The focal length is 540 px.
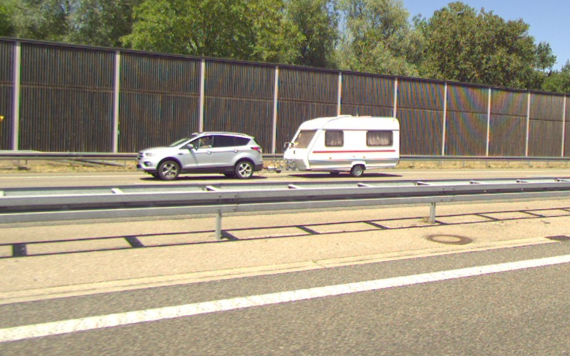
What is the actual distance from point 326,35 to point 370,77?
11804 millimetres

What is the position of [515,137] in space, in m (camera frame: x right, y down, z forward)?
(16.84, -2.83, 37.45)

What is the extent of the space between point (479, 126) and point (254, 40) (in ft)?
54.4

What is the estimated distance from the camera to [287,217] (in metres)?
9.50

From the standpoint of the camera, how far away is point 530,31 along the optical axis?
49.6 m

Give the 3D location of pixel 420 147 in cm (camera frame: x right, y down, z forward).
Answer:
(604, -128, 2335)

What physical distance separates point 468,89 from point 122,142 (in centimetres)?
2221

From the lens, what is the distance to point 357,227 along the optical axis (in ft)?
27.9

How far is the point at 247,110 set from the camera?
95.1 feet

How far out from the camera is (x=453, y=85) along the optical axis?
34.6 meters

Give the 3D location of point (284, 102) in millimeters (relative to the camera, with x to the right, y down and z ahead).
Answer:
(4, -4019, 29856)

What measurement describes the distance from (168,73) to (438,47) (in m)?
19.7

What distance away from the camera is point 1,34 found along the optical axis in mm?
24296

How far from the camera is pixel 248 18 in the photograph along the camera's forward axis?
3039cm

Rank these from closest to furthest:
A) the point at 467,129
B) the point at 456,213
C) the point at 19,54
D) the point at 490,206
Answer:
the point at 456,213 < the point at 490,206 < the point at 19,54 < the point at 467,129

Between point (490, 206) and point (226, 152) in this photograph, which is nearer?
point (490, 206)

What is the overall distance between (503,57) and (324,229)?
3223cm

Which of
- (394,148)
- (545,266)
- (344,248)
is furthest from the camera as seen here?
(394,148)

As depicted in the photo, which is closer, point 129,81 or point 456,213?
point 456,213

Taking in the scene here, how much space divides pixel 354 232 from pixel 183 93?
21.0 meters

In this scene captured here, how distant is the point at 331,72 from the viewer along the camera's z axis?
3078 centimetres

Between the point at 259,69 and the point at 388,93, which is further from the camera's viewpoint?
the point at 388,93

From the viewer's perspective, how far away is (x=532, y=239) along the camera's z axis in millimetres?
7836
